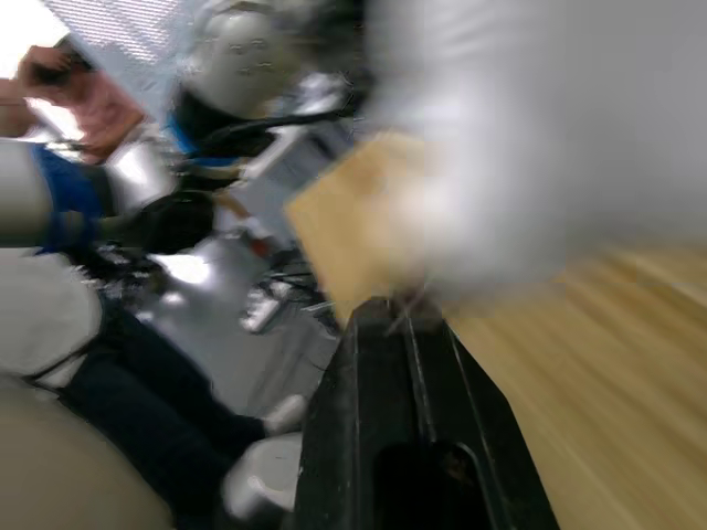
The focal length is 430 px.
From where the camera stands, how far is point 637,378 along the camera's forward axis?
316 millimetres

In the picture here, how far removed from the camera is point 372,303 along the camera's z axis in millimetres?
82

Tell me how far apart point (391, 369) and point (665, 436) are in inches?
12.38

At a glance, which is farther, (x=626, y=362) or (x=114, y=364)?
(x=114, y=364)

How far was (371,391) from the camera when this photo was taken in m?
0.062

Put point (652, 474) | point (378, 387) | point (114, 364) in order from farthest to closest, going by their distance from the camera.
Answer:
point (114, 364), point (652, 474), point (378, 387)

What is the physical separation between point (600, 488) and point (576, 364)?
0.297 feet

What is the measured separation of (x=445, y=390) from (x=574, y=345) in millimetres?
336

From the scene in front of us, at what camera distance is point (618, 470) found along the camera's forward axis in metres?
0.289

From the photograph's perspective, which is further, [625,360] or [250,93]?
[625,360]

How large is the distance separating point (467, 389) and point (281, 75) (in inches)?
8.45

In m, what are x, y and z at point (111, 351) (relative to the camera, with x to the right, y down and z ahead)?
(-0.507, 0.173, 0.872)

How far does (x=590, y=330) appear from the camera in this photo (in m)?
0.353

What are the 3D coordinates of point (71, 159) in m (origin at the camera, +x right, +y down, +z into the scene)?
(-0.187, -0.070, 0.274)

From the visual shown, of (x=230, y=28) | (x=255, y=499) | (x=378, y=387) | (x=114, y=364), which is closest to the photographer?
(x=378, y=387)

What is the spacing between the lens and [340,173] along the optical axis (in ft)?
2.381

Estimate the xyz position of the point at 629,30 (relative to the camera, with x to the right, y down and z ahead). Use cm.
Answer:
(5.6, -4.9, 8.8)

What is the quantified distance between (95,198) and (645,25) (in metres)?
0.297

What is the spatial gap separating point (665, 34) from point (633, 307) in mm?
318

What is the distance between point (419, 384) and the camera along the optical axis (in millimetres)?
65

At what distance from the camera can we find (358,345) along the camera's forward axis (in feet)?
0.230

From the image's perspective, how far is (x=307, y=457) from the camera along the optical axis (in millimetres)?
60
